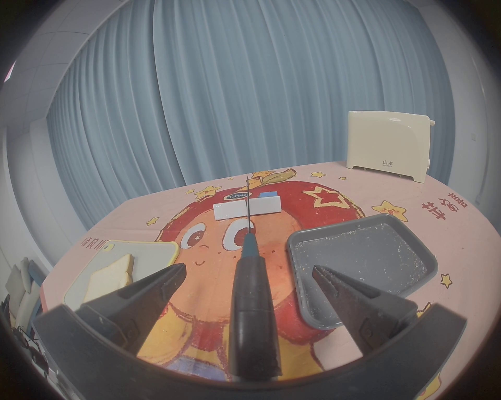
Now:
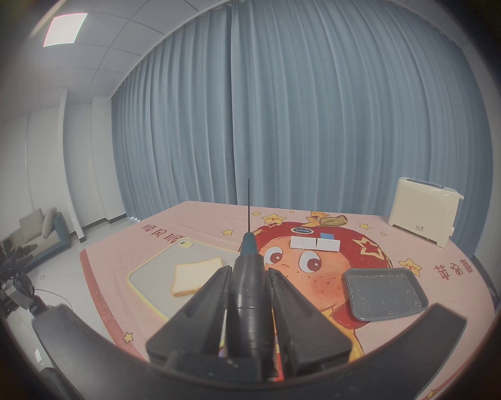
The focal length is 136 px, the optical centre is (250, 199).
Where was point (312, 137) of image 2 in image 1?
[250, 98]
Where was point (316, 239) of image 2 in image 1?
[248, 200]
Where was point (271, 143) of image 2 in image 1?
[207, 113]
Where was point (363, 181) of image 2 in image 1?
[314, 134]
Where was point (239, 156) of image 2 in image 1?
[176, 137]
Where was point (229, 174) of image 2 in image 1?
[171, 159]
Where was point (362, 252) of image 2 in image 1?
[317, 204]
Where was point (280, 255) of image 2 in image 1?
[201, 234]
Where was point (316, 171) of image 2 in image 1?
[261, 133]
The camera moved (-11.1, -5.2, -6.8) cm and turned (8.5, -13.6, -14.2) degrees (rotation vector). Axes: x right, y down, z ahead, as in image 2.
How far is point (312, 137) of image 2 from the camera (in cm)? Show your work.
Same point in image 1: (250, 98)
Lens distortion: too large to triangulate
Depth by eye: about 81.3 cm
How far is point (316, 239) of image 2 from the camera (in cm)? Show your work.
Same point in image 1: (248, 200)
Lens distortion: too large to triangulate
Depth by eye: about 28.4 cm
